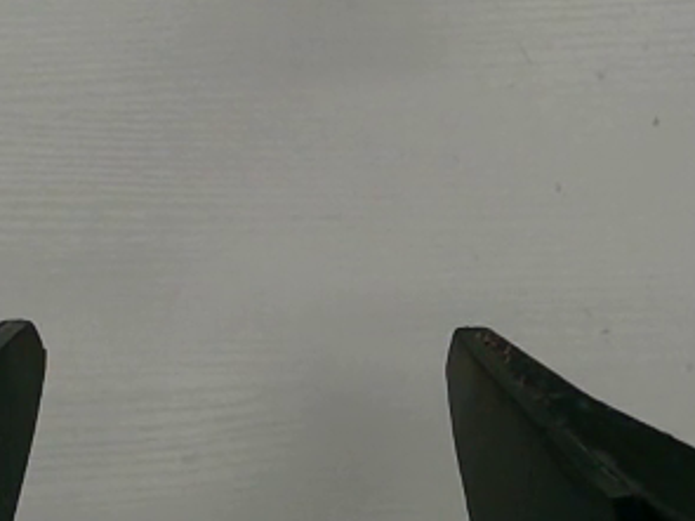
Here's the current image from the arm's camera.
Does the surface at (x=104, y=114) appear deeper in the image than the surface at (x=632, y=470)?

yes

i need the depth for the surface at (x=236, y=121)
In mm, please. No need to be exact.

289 millimetres

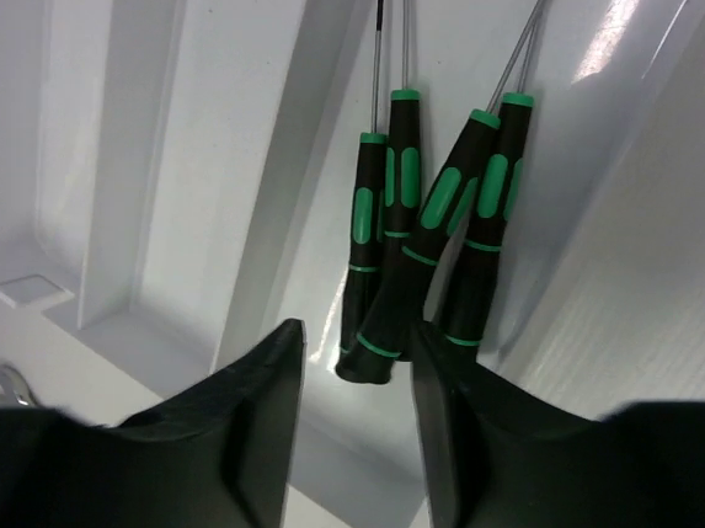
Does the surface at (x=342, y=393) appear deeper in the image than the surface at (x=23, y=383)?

no

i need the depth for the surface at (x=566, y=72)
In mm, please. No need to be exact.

149 millimetres

